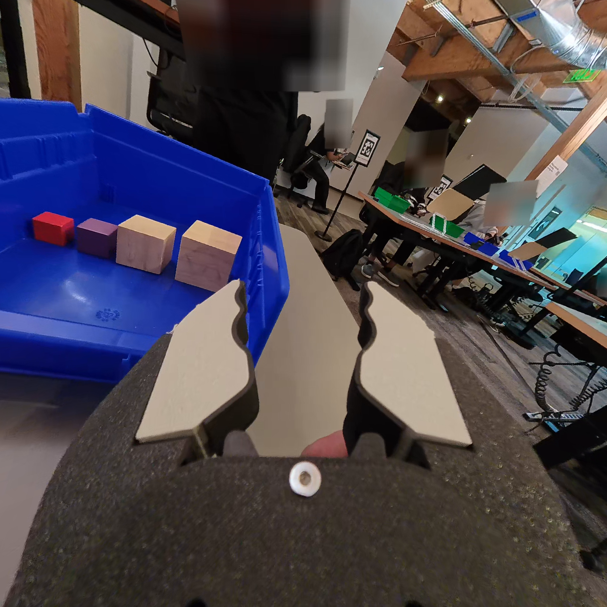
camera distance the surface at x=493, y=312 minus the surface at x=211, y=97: 2.13 m.
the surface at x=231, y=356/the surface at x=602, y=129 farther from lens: The surface at x=602, y=129.
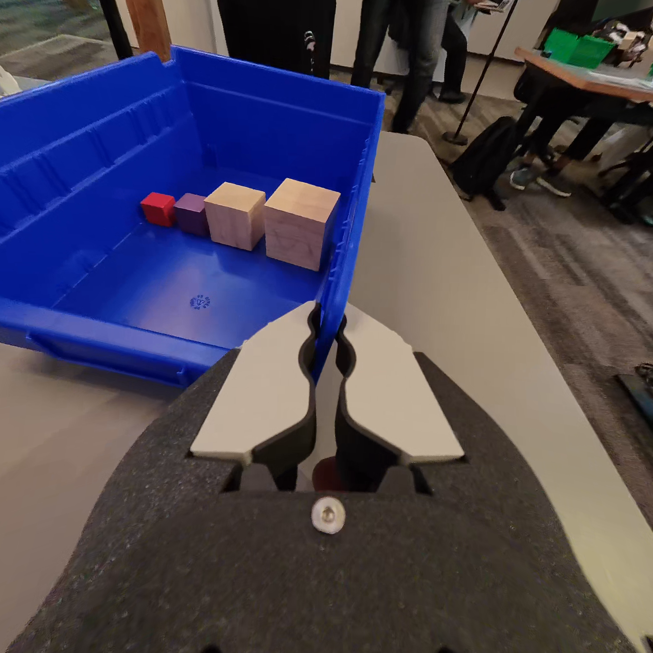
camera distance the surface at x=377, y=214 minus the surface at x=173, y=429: 0.26 m.
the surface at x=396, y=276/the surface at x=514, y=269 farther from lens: The surface at x=514, y=269.
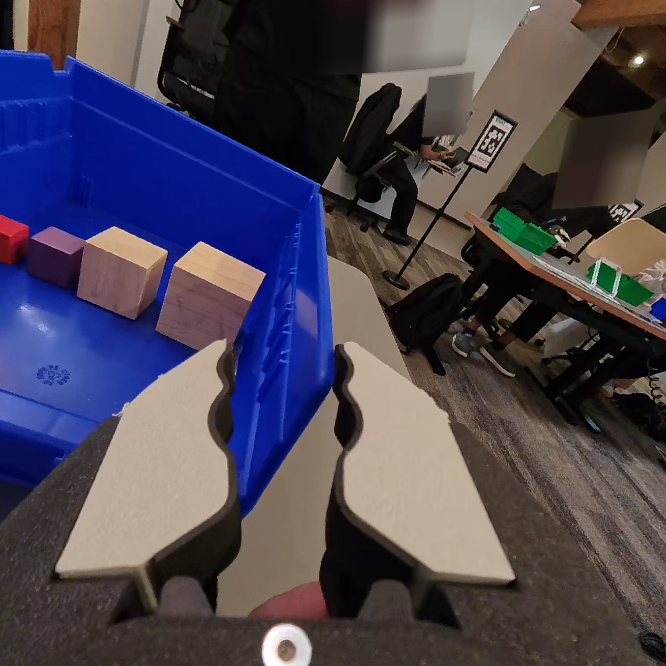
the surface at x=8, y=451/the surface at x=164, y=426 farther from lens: The surface at x=8, y=451.
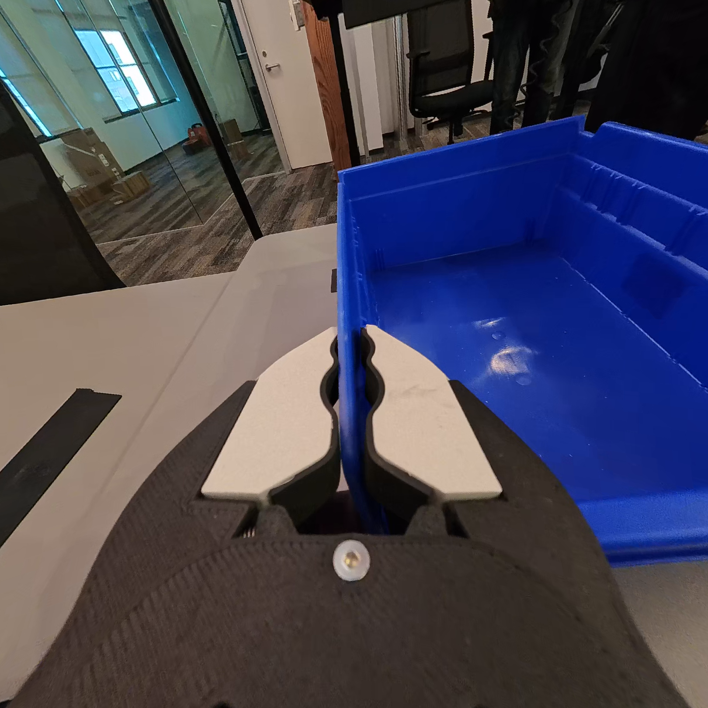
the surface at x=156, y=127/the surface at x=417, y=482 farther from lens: The surface at x=156, y=127.
